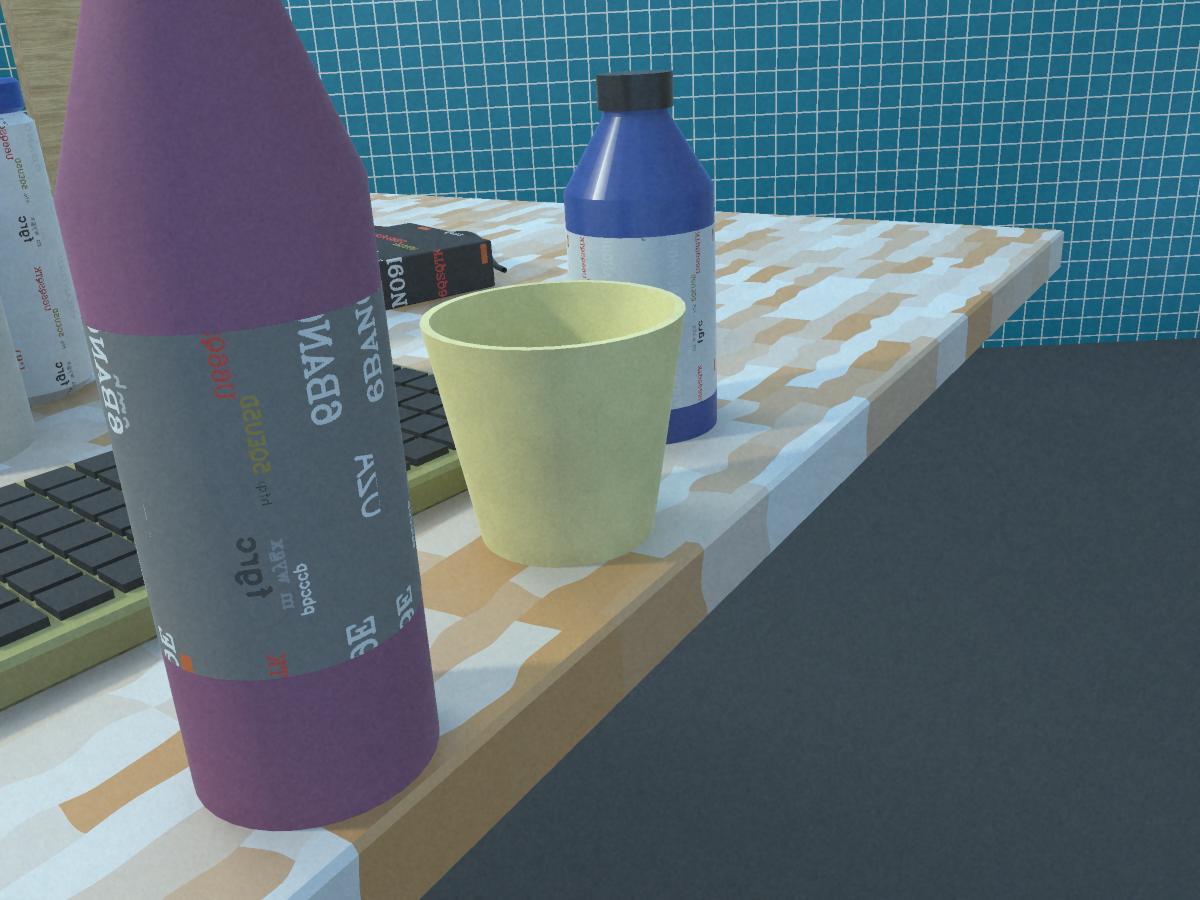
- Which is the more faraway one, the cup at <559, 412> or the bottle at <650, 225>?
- The bottle
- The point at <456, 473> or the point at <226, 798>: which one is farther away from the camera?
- The point at <456, 473>
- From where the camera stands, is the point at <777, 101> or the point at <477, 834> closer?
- The point at <477, 834>
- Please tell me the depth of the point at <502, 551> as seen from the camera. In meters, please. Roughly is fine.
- 0.36 m
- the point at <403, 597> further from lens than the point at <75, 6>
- No
